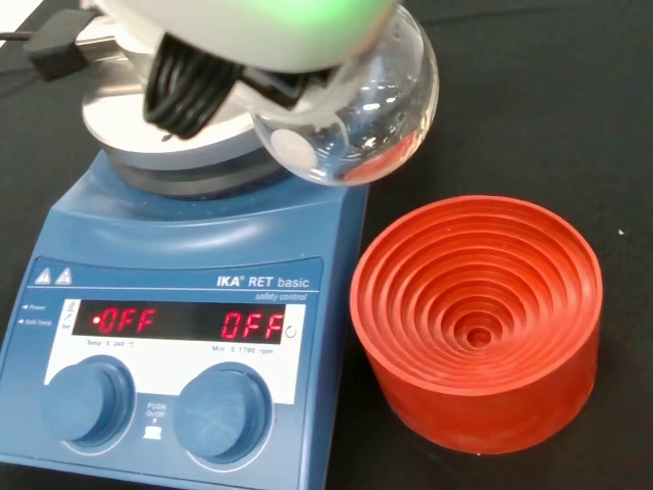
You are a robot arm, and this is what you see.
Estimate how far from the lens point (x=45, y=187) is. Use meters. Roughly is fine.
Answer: 0.45 m
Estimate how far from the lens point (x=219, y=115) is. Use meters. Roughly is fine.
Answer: 0.28 m
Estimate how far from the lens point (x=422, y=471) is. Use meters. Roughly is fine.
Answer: 0.25 m
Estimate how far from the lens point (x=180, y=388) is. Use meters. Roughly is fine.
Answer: 0.25 m
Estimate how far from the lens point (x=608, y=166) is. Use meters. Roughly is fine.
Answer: 0.33 m
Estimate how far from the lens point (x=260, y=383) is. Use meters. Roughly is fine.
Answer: 0.24 m
